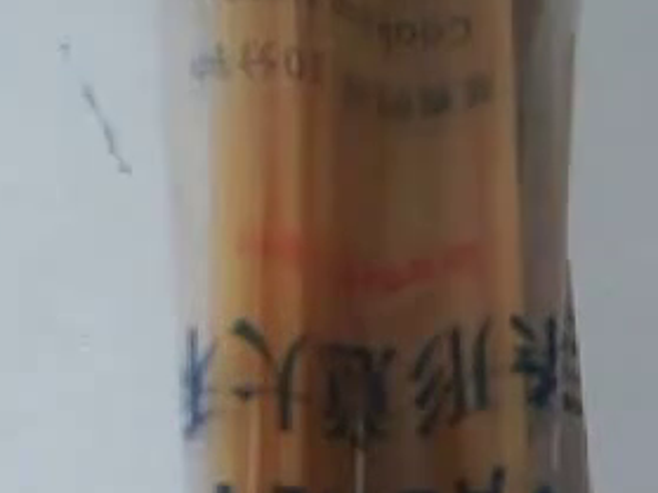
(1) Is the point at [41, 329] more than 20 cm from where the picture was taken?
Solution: Yes
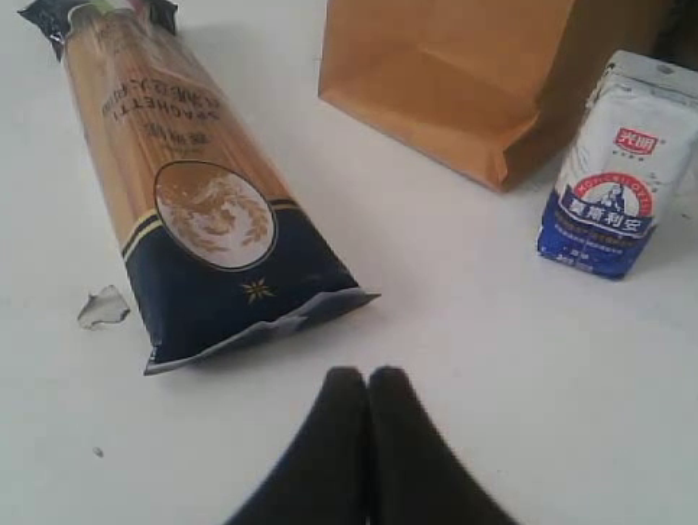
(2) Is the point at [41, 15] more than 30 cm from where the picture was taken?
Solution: Yes
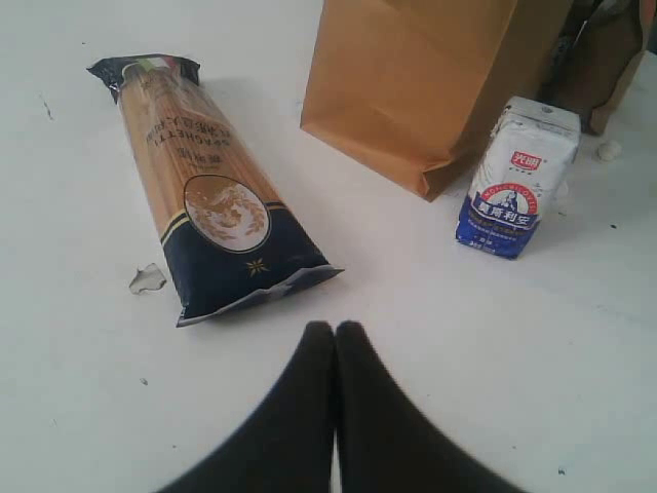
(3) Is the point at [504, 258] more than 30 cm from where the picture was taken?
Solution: Yes
